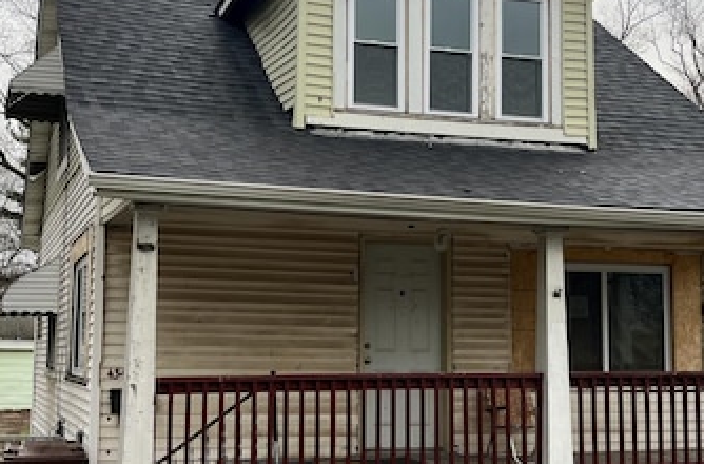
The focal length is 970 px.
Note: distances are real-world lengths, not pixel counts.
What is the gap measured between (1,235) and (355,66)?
37.3 m

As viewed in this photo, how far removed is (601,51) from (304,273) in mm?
5498

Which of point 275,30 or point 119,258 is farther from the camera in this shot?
point 275,30

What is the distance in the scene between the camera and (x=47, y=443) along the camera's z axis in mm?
8645

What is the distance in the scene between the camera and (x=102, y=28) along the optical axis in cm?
958

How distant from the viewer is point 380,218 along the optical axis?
7.49 meters

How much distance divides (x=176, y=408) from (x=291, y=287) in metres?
1.46

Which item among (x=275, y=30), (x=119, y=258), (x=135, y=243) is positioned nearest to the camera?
(x=135, y=243)

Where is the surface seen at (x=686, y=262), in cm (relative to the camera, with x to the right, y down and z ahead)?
(346, 32, 1021)

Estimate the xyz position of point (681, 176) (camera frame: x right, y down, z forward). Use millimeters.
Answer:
(3050, -518, 9110)

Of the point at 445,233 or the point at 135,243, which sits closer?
the point at 135,243

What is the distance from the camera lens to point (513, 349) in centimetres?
944

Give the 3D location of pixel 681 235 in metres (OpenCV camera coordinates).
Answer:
(3.23, 0.03, 9.65)

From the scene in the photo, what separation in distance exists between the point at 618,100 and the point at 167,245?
559cm

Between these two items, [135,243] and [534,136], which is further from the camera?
[534,136]

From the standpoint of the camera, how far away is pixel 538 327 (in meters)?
7.85

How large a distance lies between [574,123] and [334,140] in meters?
2.56

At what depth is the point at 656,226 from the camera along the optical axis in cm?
799

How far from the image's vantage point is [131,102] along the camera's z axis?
8.44 meters

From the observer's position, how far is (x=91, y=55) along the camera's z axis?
354 inches

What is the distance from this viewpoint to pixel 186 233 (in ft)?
27.3

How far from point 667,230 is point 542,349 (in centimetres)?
174

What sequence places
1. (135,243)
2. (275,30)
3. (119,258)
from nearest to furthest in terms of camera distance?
(135,243) → (119,258) → (275,30)
